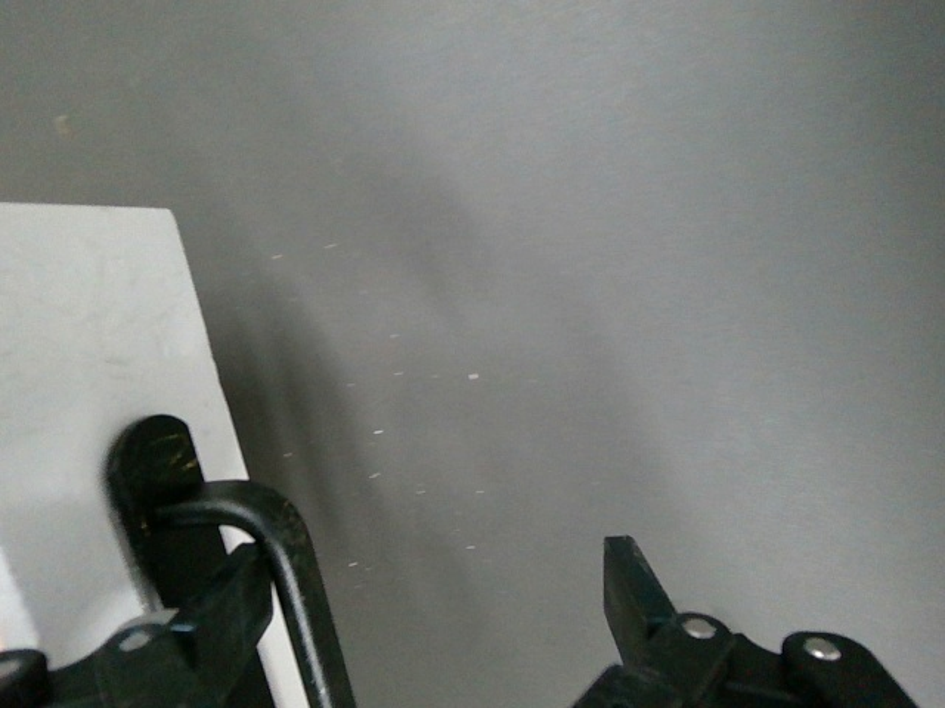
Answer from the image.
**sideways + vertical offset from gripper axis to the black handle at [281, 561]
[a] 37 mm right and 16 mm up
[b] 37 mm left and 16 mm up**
[b]

